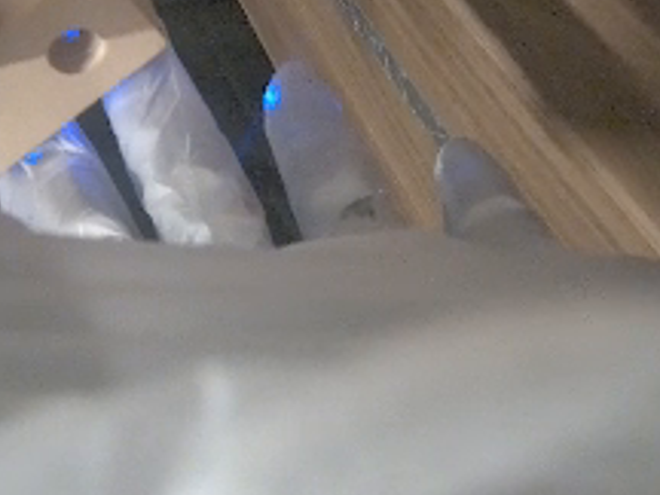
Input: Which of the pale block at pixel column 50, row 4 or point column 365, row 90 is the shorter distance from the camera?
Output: The pale block at pixel column 50, row 4
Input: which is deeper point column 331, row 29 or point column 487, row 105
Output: Point column 331, row 29
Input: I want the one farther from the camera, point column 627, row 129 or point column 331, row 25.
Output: Point column 331, row 25
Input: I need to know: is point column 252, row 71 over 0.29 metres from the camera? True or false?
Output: True
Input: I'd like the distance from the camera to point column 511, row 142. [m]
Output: 0.245 metres
